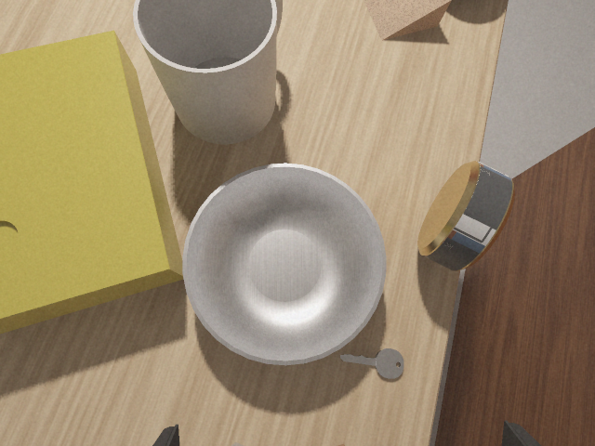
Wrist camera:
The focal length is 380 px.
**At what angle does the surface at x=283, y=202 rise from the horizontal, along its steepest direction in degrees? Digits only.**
37

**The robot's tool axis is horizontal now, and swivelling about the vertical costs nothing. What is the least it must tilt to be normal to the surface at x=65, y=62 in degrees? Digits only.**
90

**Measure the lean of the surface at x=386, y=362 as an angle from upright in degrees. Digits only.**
90

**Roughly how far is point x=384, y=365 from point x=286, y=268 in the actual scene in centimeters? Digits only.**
11

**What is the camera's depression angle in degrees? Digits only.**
75

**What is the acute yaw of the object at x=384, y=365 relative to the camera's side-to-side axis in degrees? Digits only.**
1

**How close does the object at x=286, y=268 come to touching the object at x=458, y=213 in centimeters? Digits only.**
3

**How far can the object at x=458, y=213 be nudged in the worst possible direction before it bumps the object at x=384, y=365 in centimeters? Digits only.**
8

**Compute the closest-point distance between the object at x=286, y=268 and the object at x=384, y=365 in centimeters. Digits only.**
3

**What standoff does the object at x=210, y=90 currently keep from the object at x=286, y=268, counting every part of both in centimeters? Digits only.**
5

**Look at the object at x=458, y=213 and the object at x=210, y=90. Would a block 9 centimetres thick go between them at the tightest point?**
yes

